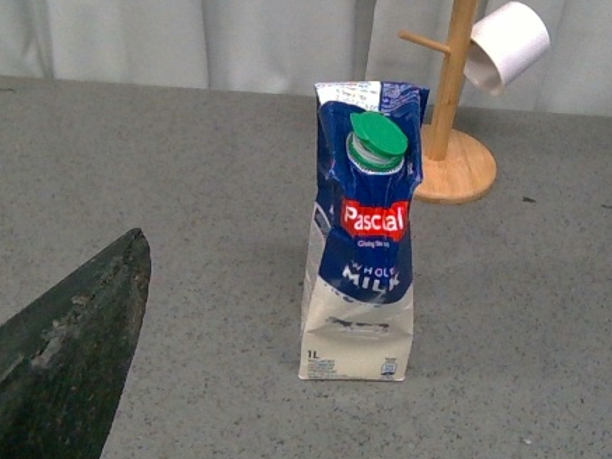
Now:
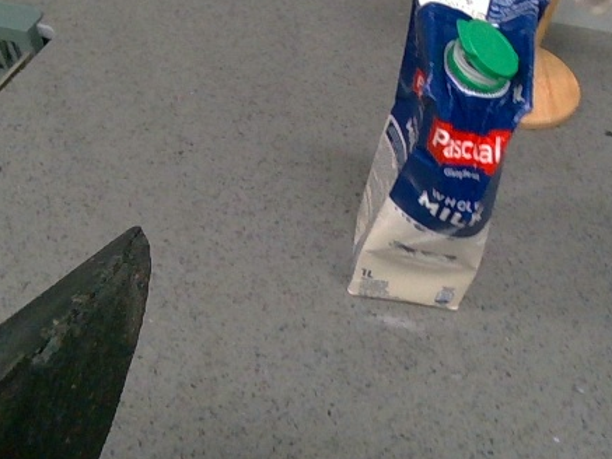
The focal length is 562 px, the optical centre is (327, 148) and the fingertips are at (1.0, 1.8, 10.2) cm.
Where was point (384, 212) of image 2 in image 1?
[317, 290]
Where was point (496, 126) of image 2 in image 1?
[396, 198]
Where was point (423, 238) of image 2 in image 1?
[355, 310]
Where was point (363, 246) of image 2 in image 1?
[305, 328]
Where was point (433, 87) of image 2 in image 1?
[337, 171]
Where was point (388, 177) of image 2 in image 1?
[319, 259]
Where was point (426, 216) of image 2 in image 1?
[351, 287]
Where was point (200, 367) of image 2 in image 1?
out of view
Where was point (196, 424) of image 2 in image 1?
out of view
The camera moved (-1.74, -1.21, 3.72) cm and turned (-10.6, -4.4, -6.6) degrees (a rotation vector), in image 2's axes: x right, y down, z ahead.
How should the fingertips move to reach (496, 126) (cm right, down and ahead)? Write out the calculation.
Match in image 1: (396, 198)
Lens distortion: small
With the camera's turn undone = (396, 198) rotated by (10.6, 4.4, 6.6) degrees = (440, 104)
Parallax in x = 440 - 496 = -56 px
Pixels from centre = 440 - 327 = 113 px
Depth = (focal length * move right - pixels from centre * move ahead) / parallax = (562 * (-1.74) - 113 * 3.72) / (-56) = (-977.88 - 420.36) / (-56) = -1398.24 / (-56) = 25.0 cm
Right of the camera = (x - centre x) * depth / focal length = (496 - 327) * 25.0 / 562 = 7.5 cm
Down from the camera = (y - centre y) * depth / focal length = (126 - 148) * 25.0 / 562 = -1.0 cm
From the fingertips = (right, down, depth) - fingertips = (7.5, -1.0, 25.0) - (1.0, 1.8, 10.2) = (6.5, -2.8, 14.8) cm
If I closed now, would that point be between the fingertips? no
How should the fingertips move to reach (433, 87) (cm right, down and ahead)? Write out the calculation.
Match in image 1: (337, 171)
Lens distortion: small
With the camera's turn undone = (337, 171) rotated by (10.6, 4.4, 6.6) degrees = (384, 70)
Parallax in x = 384 - 433 = -49 px
Pixels from centre = 384 - 327 = 57 px
Depth = (focal length * move right - pixels from centre * move ahead) / parallax = (562 * (-1.74) - 57 * 3.72) / (-49) = (-977.88 - 212.04) / (-49) = -1189.92 / (-49) = 24.3 cm
Right of the camera = (x - centre x) * depth / focal length = (433 - 327) * 24.3 / 562 = 4.6 cm
Down from the camera = (y - centre y) * depth / focal length = (87 - 148) * 24.3 / 562 = -2.6 cm
From the fingertips = (right, down, depth) - fingertips = (4.6, -2.6, 24.3) - (1.0, 1.8, 10.2) = (3.6, -4.4, 14.1) cm
If I closed now, would that point be between the fingertips? no
